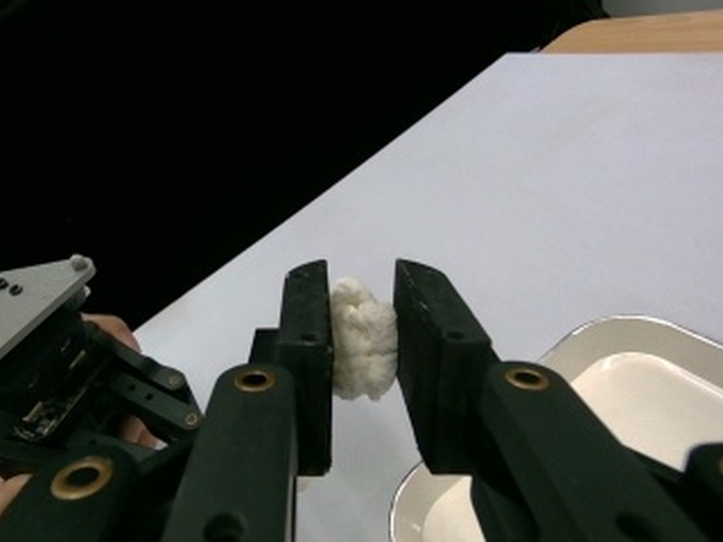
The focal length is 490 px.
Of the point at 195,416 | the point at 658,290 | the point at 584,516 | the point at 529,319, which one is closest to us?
the point at 584,516

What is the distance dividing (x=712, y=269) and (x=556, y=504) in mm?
243

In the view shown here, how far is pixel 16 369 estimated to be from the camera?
16.5cm

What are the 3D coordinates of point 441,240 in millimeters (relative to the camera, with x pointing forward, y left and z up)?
(363, -57, 22)

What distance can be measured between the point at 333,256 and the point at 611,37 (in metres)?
0.36

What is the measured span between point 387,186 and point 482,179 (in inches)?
3.87

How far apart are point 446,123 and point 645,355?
1.114ft

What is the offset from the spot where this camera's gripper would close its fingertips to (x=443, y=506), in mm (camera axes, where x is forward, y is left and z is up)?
(104, -36, -96)

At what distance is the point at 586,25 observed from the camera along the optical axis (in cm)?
55.1

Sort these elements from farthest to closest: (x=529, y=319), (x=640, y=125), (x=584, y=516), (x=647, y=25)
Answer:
(x=647, y=25) → (x=640, y=125) → (x=529, y=319) → (x=584, y=516)

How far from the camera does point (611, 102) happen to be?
0.39 meters

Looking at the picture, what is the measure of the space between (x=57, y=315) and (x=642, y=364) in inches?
9.52

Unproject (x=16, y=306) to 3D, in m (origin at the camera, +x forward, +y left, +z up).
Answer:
(0.163, 0.122, -0.012)

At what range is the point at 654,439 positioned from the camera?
20.0 cm

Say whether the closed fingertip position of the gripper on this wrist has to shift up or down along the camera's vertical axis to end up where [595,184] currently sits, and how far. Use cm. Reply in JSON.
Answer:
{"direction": "up", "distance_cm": 6.3}

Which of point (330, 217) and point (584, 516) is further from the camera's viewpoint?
point (330, 217)

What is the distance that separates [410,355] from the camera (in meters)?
0.09

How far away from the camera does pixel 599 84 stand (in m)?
0.42

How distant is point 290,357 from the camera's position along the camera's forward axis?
0.248 ft

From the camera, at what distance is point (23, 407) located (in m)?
0.18

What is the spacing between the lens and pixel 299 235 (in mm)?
474

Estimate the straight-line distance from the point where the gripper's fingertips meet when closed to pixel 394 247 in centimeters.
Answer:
27.4

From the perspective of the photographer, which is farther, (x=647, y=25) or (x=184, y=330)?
(x=647, y=25)

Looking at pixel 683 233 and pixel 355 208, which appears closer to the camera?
pixel 683 233

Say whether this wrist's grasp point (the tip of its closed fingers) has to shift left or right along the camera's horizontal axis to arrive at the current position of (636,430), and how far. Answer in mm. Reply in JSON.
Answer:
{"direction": "right", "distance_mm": 110}

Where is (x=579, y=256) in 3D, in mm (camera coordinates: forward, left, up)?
(291, -123, 8)

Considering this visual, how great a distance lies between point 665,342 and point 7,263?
43.59 inches
